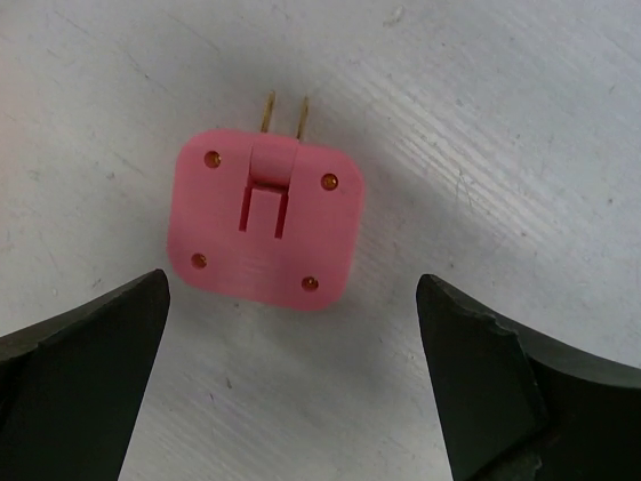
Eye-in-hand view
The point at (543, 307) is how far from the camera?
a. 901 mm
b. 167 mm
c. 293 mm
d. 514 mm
b

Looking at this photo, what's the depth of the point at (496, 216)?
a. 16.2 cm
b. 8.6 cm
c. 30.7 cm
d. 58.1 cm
a

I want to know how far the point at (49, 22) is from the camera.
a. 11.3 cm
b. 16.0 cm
b

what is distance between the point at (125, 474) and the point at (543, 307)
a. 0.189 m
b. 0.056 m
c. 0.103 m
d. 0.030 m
a

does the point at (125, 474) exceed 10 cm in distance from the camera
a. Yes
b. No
a

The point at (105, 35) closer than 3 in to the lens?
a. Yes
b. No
b

